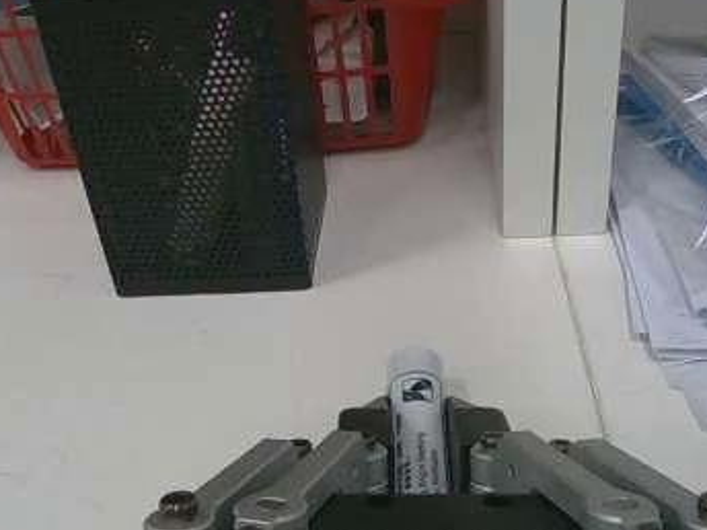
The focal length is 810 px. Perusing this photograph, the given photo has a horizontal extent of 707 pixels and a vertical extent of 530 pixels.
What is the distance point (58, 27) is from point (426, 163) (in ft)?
0.561

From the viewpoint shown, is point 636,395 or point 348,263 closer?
point 636,395

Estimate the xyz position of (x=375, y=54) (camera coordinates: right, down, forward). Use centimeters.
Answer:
(0.9, -8.9, 33.7)

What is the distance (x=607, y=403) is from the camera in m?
0.227

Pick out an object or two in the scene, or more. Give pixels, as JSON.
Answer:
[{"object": "marker", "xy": [414, 403]}]

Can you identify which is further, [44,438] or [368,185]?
[368,185]

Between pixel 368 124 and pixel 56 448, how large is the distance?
0.194 metres

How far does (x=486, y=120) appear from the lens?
365 mm

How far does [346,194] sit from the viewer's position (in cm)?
34.1

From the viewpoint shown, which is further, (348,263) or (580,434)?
(348,263)

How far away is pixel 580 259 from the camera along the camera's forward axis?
28.5 centimetres

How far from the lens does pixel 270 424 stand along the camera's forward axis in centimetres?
23.3

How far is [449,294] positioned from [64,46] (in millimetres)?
145

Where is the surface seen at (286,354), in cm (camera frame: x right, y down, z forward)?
(-2.1, 2.8, 25.8)

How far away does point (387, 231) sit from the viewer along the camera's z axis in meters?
0.314

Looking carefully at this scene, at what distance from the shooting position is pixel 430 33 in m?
0.334

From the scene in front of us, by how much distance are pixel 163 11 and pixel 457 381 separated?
139 millimetres

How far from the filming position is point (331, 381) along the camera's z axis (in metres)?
0.245
